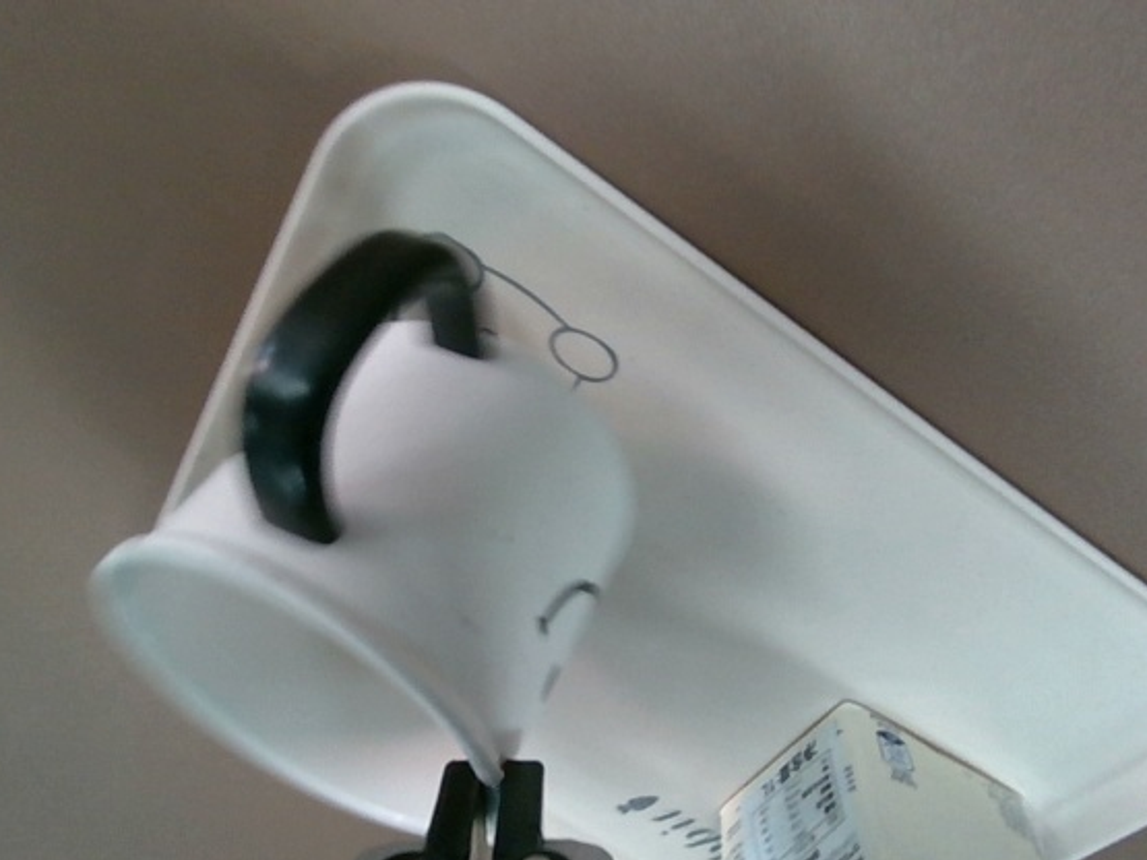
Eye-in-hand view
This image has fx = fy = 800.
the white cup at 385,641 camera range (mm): 122
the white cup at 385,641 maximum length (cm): 10.5
